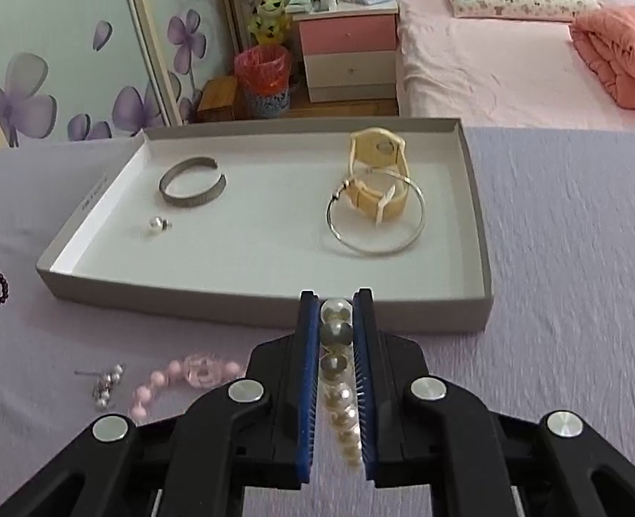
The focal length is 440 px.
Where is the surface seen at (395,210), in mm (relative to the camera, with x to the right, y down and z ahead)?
(59, -36, 331)

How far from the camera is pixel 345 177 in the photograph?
373 millimetres

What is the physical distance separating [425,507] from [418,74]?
1233 millimetres

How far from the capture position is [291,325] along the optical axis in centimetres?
27.6

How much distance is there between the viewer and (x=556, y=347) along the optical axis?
240mm

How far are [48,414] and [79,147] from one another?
0.383 m

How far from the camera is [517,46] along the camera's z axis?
1.263m

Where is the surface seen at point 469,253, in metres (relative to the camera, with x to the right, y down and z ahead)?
(0.105, -0.002, 0.296)

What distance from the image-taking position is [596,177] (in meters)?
0.340

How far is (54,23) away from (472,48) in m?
1.317

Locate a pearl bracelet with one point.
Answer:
[338, 388]

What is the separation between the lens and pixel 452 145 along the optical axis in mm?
378

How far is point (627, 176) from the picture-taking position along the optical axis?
1.090ft

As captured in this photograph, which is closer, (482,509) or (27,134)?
(482,509)

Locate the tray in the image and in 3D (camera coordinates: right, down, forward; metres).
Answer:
(266, 302), at (-0.030, 0.026, 0.258)

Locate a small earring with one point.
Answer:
[105,381]

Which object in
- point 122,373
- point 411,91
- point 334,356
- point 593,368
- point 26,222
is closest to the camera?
point 334,356

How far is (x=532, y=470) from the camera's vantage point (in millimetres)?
67

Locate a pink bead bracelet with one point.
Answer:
(187,373)

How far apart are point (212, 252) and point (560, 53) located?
4.662ft

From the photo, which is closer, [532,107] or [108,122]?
[532,107]
